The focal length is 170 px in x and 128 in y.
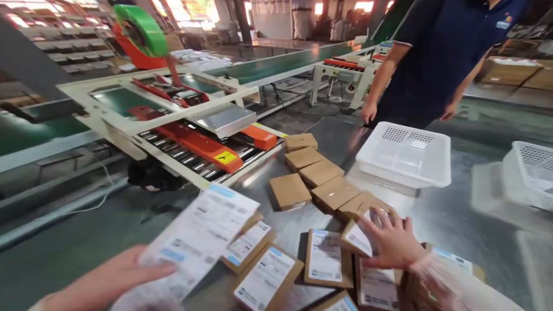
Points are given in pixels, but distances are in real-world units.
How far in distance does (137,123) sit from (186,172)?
0.963 ft

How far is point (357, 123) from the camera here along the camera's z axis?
161.5cm

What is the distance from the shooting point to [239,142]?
37.08 inches

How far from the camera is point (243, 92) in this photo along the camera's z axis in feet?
2.632

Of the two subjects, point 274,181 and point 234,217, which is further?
point 274,181

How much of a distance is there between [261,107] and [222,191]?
310.0 centimetres

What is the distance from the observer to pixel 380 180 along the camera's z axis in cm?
63.1

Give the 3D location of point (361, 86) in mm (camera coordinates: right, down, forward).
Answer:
(978, -1056, 1794)

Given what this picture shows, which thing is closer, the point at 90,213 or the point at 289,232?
the point at 289,232

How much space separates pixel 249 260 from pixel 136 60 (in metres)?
2.879

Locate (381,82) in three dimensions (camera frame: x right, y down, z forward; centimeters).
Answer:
(54.8, -50.4, 80.3)

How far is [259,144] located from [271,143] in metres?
0.055

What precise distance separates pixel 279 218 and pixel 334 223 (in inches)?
7.32

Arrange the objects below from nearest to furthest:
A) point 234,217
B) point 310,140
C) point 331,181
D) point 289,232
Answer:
1. point 234,217
2. point 289,232
3. point 331,181
4. point 310,140

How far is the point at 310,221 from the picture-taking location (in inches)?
20.84

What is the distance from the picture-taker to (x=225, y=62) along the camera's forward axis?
2415 millimetres

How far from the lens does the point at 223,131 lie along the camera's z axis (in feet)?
2.079

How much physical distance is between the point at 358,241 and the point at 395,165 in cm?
52.2

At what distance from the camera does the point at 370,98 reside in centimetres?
85.5

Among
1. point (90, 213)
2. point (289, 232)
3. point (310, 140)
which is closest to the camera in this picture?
point (289, 232)

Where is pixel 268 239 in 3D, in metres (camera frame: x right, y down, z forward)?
(-0.020, 0.316, 0.480)

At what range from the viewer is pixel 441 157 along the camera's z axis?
0.562 m
